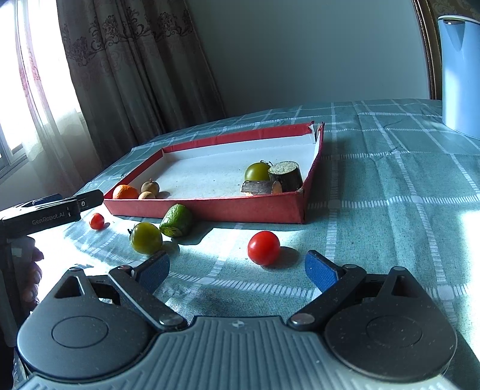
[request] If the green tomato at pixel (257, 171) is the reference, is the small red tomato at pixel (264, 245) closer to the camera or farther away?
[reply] closer
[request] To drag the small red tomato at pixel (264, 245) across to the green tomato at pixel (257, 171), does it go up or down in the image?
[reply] up
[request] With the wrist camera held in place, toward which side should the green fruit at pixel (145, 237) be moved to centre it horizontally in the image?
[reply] right
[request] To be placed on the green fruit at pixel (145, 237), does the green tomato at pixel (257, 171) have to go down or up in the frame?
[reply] down
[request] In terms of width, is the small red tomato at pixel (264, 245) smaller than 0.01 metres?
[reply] no
